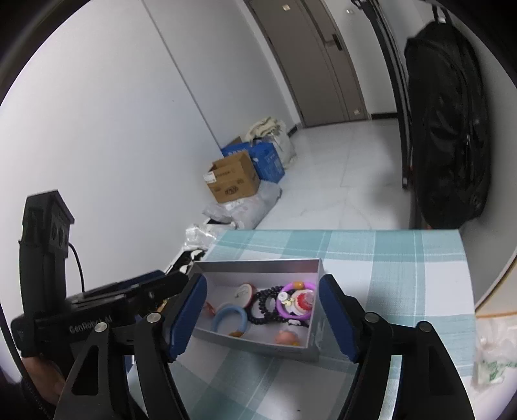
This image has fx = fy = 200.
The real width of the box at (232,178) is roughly 28.9cm.
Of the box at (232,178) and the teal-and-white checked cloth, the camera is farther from the box.
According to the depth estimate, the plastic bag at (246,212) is 107.2cm from the camera.
